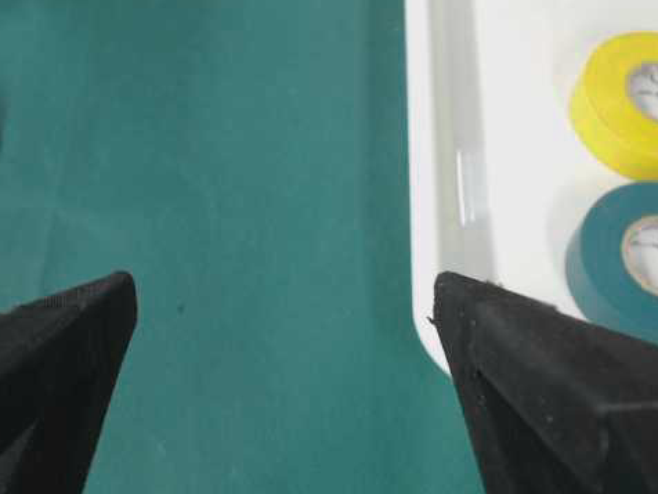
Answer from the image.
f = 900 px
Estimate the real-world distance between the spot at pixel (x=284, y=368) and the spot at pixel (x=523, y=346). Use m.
0.23
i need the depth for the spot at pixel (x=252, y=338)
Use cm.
34
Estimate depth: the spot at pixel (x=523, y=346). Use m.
0.11
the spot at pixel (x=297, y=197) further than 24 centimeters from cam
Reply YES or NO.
YES
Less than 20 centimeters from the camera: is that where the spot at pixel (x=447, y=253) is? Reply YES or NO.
NO
